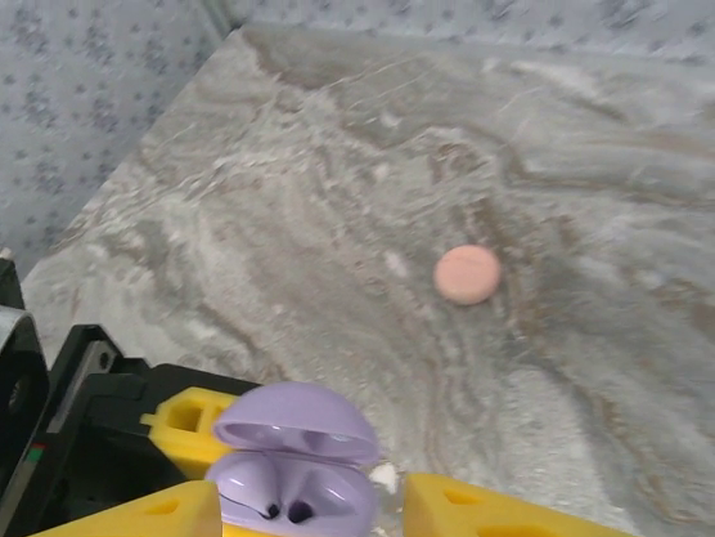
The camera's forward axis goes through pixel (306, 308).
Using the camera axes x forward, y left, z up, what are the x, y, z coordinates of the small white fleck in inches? (14.1, -2.2, -4.8)
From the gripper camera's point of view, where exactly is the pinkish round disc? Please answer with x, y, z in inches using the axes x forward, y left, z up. (15.2, -4.9, 1.1)
